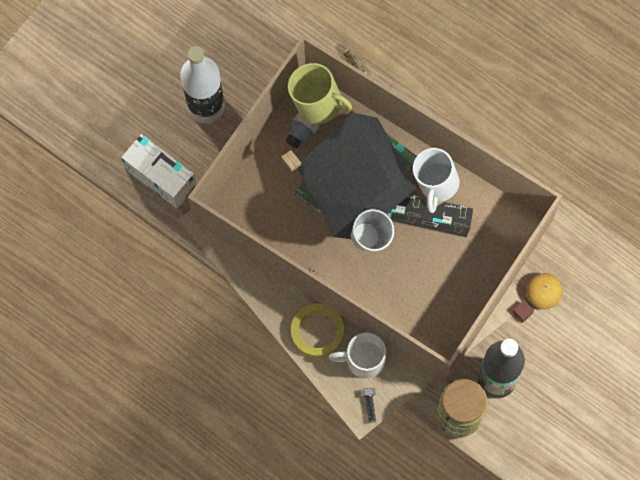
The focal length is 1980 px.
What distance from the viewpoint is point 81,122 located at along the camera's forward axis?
4049 millimetres

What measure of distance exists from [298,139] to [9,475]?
1.316m

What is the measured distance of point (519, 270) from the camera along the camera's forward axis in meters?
3.942

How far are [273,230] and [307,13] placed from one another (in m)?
1.253

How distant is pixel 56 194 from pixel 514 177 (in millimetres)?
1517

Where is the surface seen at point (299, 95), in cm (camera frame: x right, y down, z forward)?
(-4.1, -28.7, 393.4)

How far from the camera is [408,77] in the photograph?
16.562 ft

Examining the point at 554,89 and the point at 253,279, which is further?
the point at 554,89

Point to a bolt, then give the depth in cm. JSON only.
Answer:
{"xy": [369, 403], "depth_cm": 386.9}

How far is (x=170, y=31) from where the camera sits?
13.450 ft

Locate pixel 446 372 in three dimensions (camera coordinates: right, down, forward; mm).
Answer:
(243, 254, 3804)

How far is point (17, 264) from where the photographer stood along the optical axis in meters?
4.929

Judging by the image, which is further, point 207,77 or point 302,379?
point 302,379

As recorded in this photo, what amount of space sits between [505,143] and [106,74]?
4.254ft

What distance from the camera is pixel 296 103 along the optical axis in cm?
386.1

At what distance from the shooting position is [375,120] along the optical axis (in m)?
3.891

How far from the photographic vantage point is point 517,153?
16.376ft

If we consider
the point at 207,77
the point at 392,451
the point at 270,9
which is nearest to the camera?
the point at 207,77
